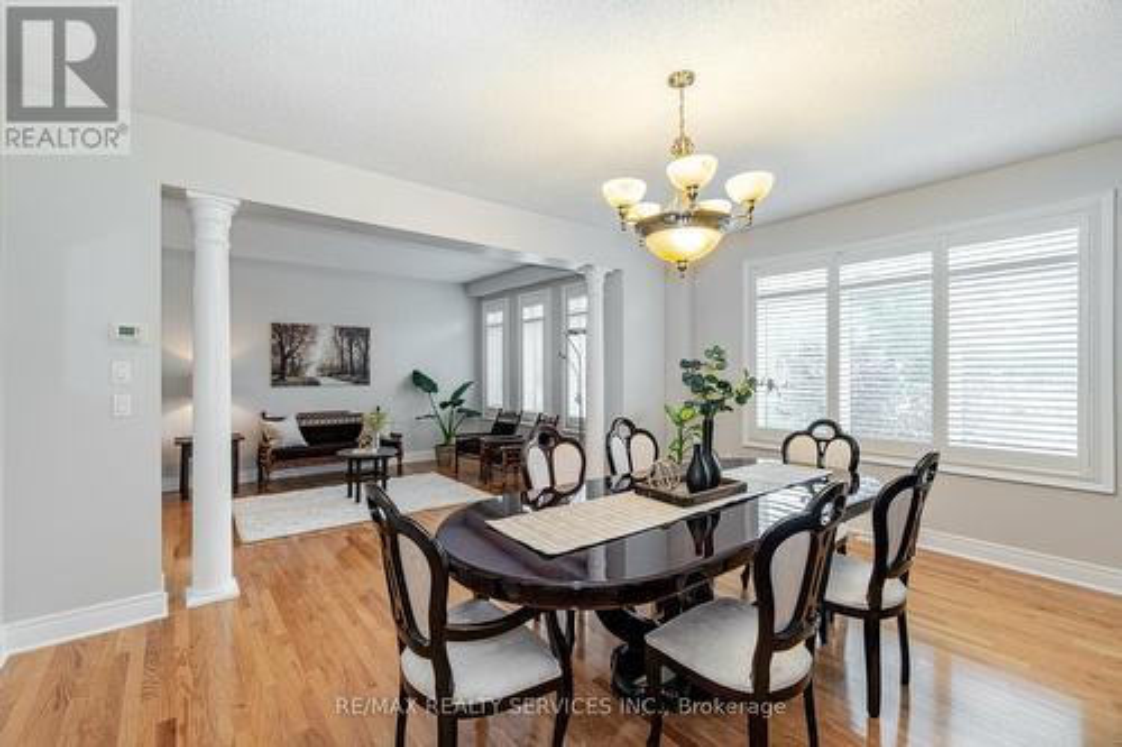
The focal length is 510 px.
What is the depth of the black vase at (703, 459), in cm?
249.0
